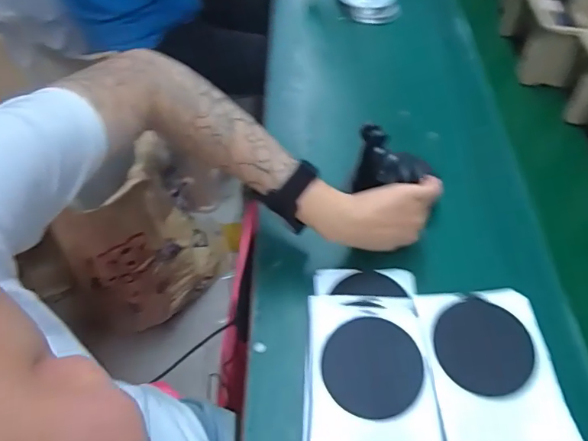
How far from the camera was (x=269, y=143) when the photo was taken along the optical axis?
1.403 ft

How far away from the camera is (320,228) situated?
45.3 cm

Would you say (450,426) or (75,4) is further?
(75,4)

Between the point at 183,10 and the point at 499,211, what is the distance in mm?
808

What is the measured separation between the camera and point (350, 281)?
1.649 ft

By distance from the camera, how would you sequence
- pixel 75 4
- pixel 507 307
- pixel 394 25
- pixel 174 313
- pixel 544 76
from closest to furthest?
pixel 507 307 < pixel 544 76 < pixel 394 25 < pixel 75 4 < pixel 174 313

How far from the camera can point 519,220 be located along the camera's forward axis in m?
0.652

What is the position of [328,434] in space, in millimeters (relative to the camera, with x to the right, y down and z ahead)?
(30, 185, 392)

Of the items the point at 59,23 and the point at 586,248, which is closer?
the point at 586,248

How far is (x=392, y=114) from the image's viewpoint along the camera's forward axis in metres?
0.677

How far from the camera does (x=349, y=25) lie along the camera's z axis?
0.814 meters

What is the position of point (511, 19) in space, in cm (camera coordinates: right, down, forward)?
(39.7, -36.7, 82.8)

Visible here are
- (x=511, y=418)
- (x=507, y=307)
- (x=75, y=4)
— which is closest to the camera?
(x=511, y=418)

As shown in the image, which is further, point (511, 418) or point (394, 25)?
point (394, 25)

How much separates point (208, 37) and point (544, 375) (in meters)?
1.009

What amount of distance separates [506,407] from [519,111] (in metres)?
0.619

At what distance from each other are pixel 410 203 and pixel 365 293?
11.1 cm

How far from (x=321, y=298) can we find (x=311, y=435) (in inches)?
5.40

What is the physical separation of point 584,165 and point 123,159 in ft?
2.366

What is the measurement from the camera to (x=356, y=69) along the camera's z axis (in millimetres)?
742

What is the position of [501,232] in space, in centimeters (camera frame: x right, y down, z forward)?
(30.4, 1.7, 66.5)

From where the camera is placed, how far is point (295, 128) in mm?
666

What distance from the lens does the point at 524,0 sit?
74.0 cm
